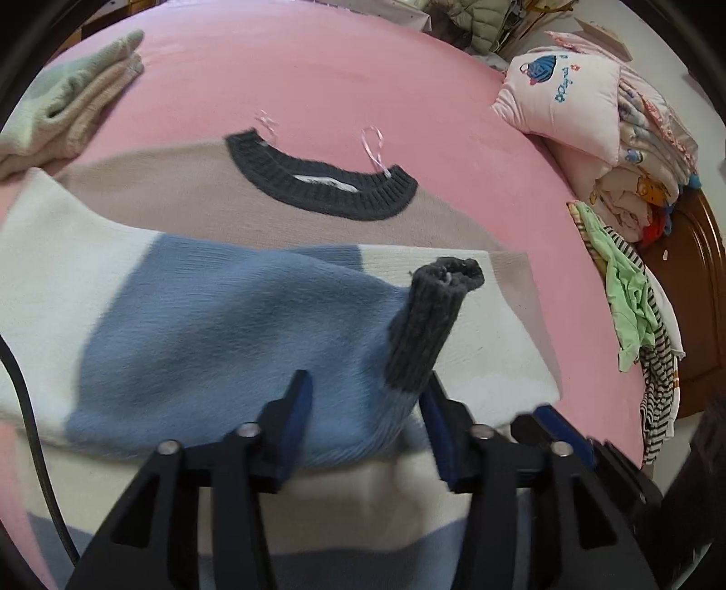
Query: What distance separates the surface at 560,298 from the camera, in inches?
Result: 11.9 in, roughly.
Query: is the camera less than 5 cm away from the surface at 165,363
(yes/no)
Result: no
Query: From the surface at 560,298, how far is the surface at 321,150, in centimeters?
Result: I'd say 33.7 cm.
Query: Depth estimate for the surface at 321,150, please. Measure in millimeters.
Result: It's 228 mm away.
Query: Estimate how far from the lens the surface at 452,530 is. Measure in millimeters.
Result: It's 133 mm away.
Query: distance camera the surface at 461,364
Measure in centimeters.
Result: Looks like 18.7 cm.
